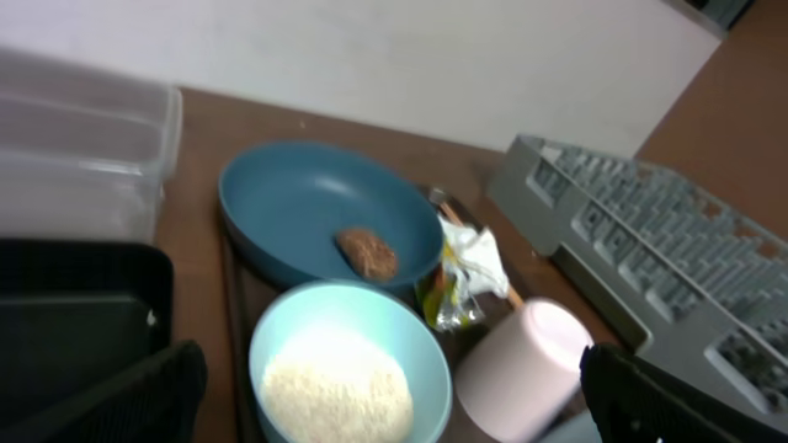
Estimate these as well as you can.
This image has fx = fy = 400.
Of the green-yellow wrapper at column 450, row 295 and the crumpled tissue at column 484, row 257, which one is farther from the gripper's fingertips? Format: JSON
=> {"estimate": "crumpled tissue"}
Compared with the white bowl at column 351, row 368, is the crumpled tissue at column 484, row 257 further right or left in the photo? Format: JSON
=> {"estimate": "right"}
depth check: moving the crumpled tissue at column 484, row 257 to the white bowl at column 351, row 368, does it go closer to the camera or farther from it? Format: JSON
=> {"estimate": "closer"}
